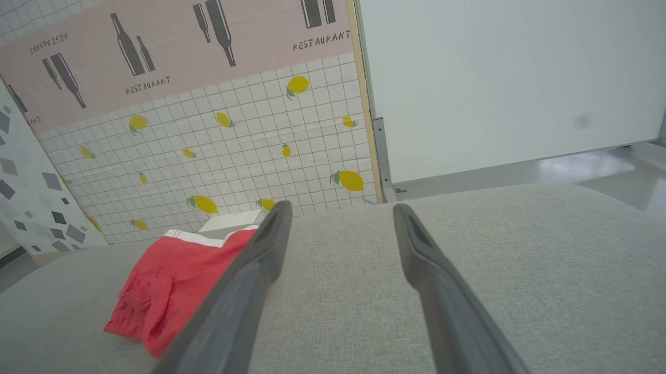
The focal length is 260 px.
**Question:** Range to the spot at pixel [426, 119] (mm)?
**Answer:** 989 millimeters

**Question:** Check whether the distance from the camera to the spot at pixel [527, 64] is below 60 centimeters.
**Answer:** no

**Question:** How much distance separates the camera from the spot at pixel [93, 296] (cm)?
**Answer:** 34.4 centimeters

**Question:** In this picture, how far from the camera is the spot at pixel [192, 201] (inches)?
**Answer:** 39.7 inches

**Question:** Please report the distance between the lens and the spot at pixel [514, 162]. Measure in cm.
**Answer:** 103.8 centimeters

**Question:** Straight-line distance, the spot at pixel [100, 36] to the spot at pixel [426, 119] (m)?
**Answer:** 1.135 meters

